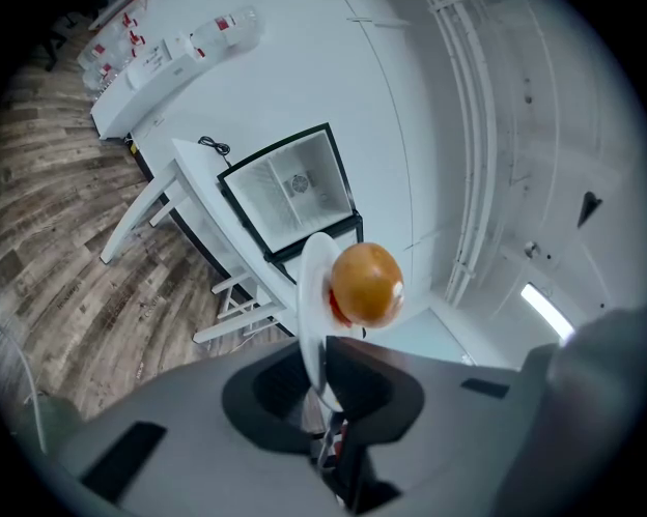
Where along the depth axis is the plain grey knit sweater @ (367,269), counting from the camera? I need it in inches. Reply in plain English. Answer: No plain grey knit sweater in view, so I can't say.
The white table @ (202,202) and pixel (385,179): which one is nearer to the camera? Reply in plain English. Answer: That's the white table @ (202,202).
